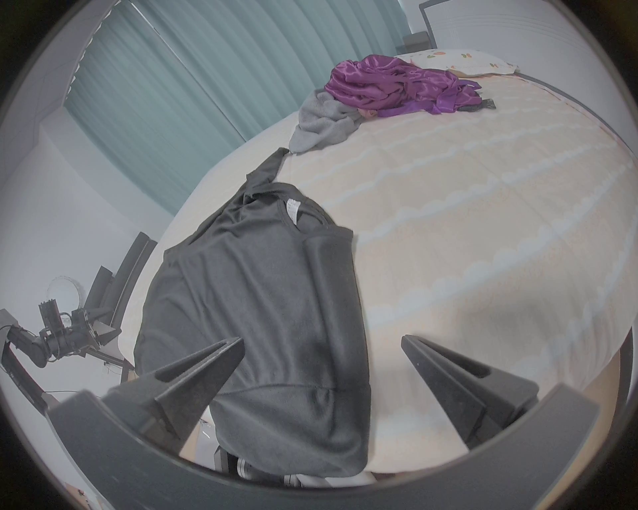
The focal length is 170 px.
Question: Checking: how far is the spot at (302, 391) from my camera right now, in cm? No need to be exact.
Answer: Around 11 centimeters.

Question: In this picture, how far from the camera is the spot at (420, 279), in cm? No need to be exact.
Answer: Around 12 centimeters.

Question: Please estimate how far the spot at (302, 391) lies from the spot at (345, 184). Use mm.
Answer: Around 242 millimeters.

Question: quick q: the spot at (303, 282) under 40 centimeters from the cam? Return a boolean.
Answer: True

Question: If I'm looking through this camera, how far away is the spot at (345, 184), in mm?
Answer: Around 231 millimeters.

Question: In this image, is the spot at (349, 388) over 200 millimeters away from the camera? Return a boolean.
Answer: False

